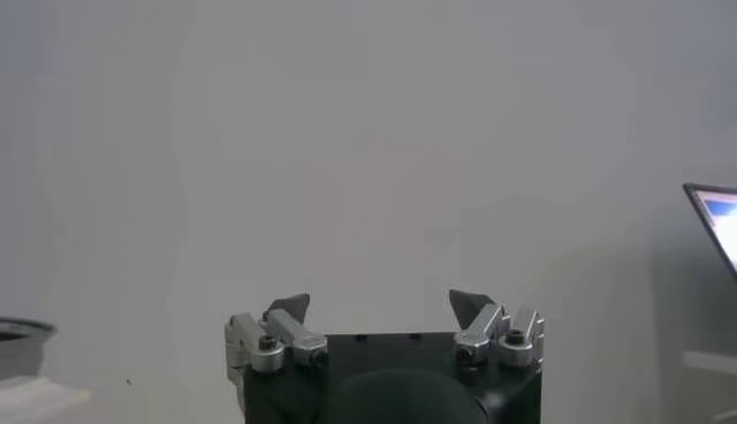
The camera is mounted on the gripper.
> distance from camera to point x=220, y=32? I need it in centimetres. Round it.
57
> Please give distance of point x=257, y=217 from point x=122, y=125. I need it in centimetres. Round it.
23
> Point x=677, y=399 is how far from the camera? I need it in centimetres. Round it.
59
> please estimate depth for point x=122, y=125
I need it in centimetres. Round it.
53
